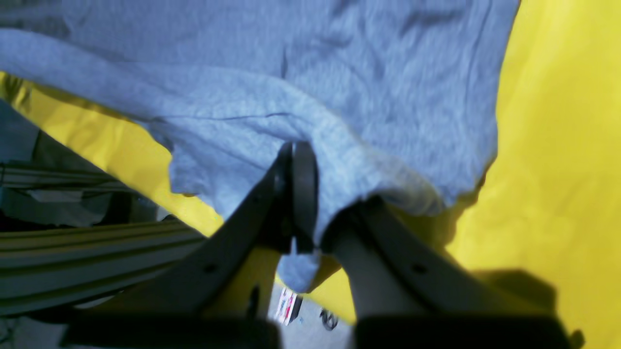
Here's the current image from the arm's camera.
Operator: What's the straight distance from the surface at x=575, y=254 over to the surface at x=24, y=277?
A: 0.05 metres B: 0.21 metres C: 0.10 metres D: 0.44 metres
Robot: D
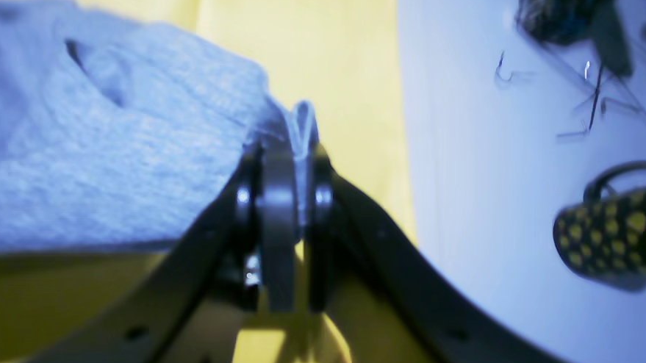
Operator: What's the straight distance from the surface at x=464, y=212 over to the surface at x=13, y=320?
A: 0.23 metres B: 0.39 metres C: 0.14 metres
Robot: B
